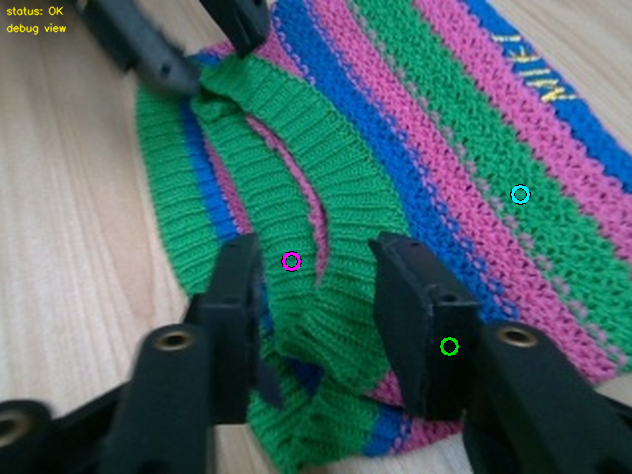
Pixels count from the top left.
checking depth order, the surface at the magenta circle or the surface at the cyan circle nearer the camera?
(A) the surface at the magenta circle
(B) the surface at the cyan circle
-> A
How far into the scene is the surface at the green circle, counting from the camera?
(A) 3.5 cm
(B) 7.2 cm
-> B
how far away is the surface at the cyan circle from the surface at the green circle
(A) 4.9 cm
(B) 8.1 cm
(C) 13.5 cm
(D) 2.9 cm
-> B
